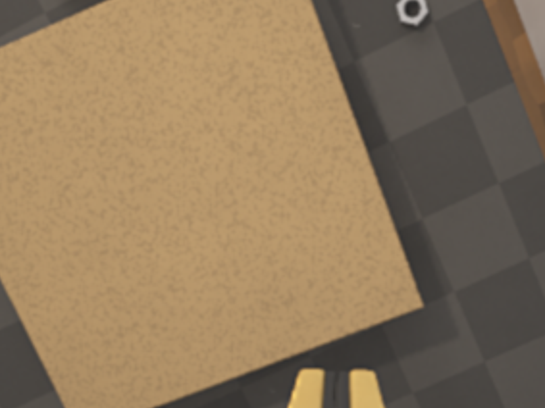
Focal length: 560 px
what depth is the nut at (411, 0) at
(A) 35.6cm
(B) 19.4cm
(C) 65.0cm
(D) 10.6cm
A
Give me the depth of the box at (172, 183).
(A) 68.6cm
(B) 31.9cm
B
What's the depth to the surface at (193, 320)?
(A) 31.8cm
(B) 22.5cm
A
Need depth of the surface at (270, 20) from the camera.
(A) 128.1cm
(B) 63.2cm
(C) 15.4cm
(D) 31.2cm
D
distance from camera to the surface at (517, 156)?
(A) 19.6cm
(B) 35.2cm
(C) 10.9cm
B
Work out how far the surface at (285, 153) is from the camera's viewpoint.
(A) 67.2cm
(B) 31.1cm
B
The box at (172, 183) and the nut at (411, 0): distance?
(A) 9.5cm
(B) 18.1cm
B
